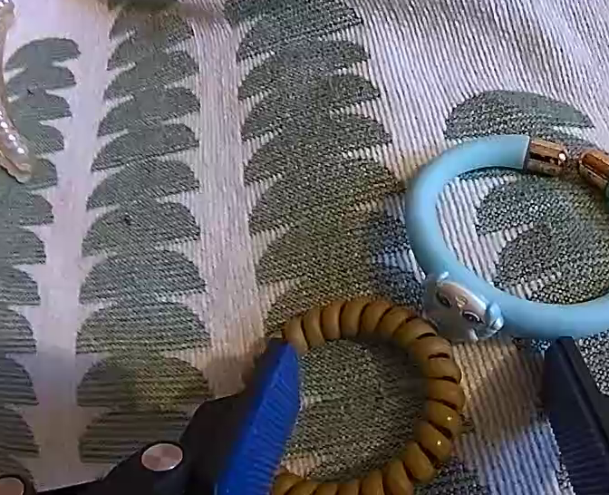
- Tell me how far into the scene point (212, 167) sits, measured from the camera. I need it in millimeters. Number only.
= 179
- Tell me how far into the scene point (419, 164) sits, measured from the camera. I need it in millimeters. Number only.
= 150
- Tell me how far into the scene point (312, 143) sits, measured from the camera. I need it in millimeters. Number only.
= 167
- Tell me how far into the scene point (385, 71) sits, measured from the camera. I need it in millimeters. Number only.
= 167
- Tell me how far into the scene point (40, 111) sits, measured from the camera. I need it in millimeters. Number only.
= 219
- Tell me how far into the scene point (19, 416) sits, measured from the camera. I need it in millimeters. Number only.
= 159
